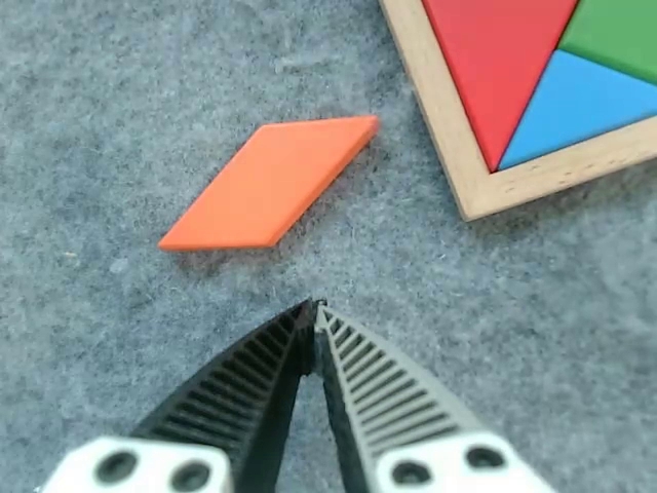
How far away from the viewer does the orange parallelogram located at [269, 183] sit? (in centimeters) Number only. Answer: 13.1
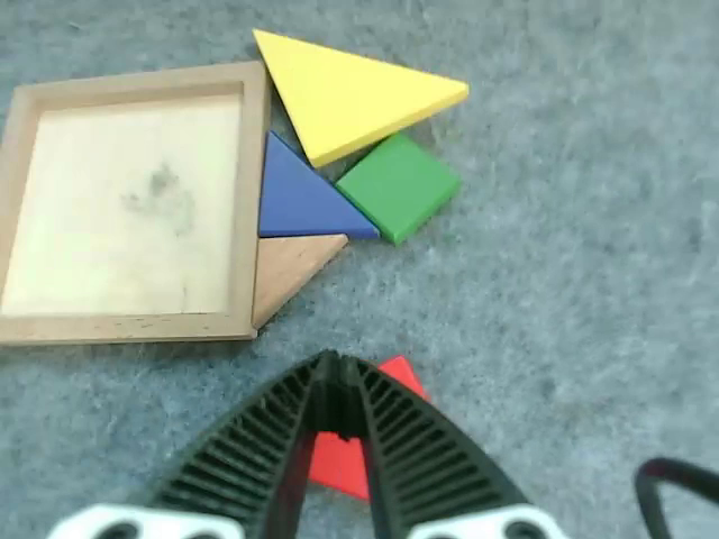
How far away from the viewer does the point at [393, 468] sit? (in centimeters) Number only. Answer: 8.8
